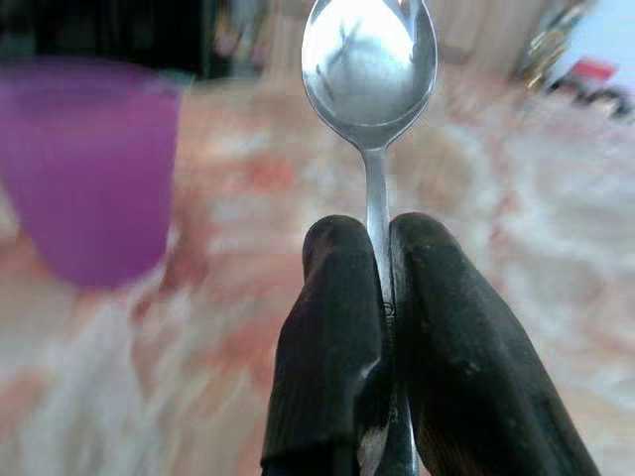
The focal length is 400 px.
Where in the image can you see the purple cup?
[85, 164]

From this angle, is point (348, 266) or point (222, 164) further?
point (222, 164)

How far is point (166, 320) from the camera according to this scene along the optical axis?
0.581 feet

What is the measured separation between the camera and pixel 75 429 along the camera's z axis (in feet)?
0.443

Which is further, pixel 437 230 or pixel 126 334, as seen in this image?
pixel 126 334

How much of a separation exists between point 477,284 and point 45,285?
188mm

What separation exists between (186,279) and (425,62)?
0.147 metres

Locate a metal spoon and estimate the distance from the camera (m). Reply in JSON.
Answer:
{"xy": [369, 70], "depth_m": 0.116}

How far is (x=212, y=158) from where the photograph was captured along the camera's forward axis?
30.0 centimetres

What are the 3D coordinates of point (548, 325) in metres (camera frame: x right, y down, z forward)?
(0.133, 0.051, 0.223)

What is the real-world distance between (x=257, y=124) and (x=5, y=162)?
0.255 metres

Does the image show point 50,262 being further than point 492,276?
No

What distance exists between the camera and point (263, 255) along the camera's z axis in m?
0.224

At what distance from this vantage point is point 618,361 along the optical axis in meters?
0.213

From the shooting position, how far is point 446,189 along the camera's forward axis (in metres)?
0.337

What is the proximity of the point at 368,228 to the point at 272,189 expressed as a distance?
7.30 inches

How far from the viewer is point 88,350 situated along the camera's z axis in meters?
0.159

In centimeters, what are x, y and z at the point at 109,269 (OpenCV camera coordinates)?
(-8.7, 1.4, 16.8)

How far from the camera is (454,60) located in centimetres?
87.9
